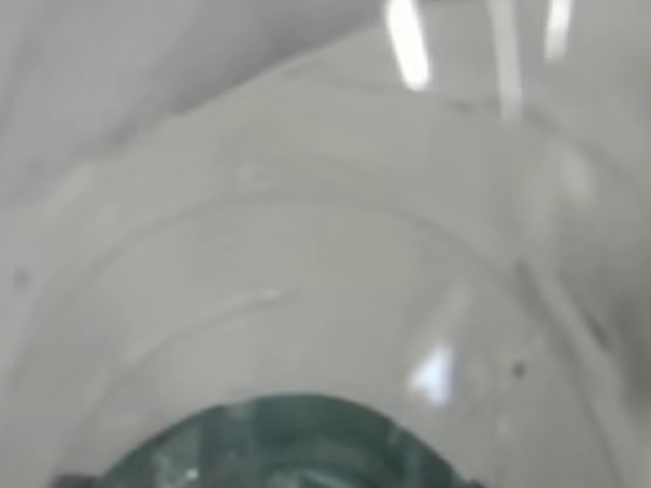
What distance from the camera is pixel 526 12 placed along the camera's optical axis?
418mm

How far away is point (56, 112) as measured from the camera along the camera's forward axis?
351 mm

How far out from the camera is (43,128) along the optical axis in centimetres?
34.8

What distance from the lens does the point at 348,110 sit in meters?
0.369

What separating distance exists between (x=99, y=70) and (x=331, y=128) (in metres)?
0.091

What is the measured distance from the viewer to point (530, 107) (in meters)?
0.374

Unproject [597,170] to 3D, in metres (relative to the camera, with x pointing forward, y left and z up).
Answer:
(0.347, -0.096, 0.026)

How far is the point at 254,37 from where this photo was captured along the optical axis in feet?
1.288

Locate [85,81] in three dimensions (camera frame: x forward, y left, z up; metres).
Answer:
(0.356, 0.090, 0.061)

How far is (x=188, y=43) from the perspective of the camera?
37.7 centimetres

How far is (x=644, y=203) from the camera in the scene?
0.336 meters

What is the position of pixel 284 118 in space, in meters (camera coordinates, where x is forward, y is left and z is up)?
(0.364, 0.016, 0.048)

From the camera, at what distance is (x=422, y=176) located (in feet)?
1.110
